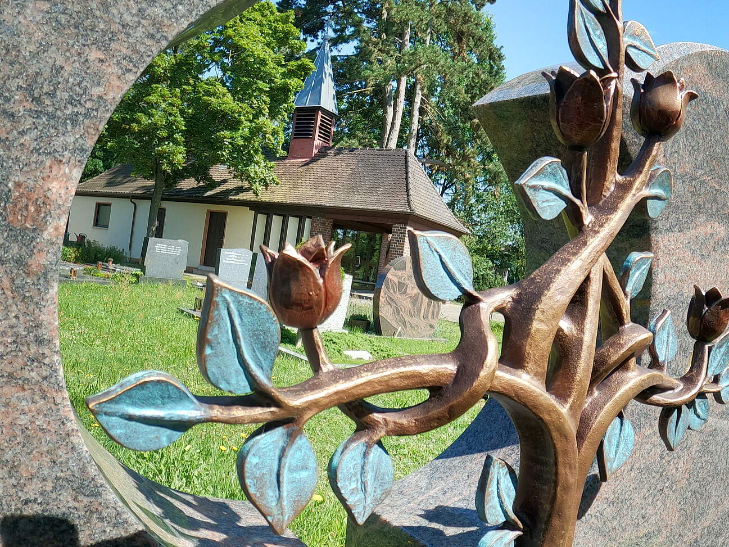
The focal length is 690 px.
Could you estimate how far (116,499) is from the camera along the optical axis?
1.08 meters

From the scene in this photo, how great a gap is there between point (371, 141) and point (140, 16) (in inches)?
939

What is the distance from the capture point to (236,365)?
75 cm

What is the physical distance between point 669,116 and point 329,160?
67.7ft

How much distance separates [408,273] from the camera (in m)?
11.5

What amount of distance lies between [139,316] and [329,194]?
38.3ft

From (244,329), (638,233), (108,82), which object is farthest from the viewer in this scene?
(638,233)

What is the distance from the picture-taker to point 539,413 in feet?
3.38

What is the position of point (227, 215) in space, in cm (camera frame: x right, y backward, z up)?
(-459, -2298, 196)

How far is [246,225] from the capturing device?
2247 centimetres

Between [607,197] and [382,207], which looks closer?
[607,197]

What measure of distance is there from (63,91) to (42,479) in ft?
1.89

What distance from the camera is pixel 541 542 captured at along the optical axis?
43.7 inches

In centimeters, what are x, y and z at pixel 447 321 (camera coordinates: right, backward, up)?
(189, -1593, -110)

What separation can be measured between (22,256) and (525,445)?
2.69 ft

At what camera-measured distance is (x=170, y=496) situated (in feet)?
5.23

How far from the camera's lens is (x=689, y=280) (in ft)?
6.99

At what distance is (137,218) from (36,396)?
2500 cm

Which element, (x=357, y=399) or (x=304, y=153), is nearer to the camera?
(x=357, y=399)

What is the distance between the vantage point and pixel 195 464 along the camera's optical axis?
3.31 m

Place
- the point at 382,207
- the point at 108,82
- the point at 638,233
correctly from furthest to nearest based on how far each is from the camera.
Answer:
the point at 382,207 > the point at 638,233 > the point at 108,82

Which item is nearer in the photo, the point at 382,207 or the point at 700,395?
the point at 700,395

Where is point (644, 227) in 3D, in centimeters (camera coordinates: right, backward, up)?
(77, -193, 12)
